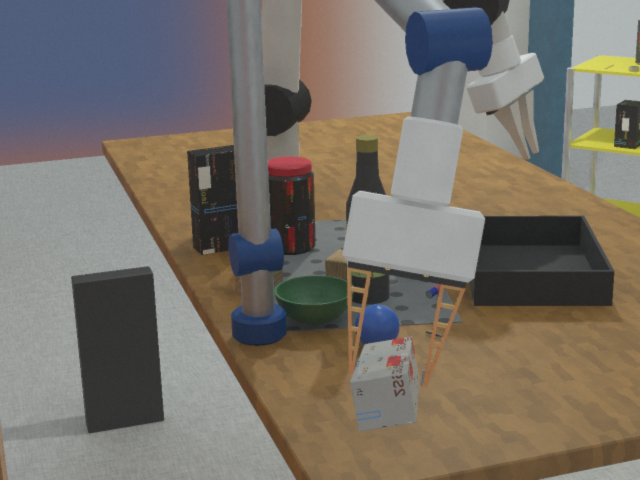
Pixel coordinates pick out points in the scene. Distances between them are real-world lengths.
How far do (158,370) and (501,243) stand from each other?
5.232 ft

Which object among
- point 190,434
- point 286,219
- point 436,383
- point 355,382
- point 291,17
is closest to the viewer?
point 355,382

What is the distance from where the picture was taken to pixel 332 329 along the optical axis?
1.49m

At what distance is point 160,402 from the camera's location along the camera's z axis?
3.17 m

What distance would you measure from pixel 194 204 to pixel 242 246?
379 millimetres

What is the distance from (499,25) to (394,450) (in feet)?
2.83

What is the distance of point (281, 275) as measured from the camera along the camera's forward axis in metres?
1.65

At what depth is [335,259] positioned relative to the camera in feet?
5.42

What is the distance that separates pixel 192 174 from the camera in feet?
5.72

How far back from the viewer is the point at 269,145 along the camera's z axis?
2.00 m

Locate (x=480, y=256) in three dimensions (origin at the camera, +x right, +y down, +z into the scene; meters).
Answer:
(0.248, 0.025, 1.731)

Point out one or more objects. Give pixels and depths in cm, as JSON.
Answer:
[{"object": "bowl", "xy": [313, 294], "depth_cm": 155.4}, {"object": "box", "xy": [386, 385], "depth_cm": 89.8}]

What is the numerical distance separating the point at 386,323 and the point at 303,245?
39.1 centimetres

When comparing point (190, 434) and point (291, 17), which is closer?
point (291, 17)

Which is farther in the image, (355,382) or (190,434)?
(190,434)

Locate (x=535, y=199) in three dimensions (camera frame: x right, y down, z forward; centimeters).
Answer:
(38.8, -7.3, 201.9)

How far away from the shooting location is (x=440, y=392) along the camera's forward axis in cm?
130.4

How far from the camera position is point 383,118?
104.96 inches
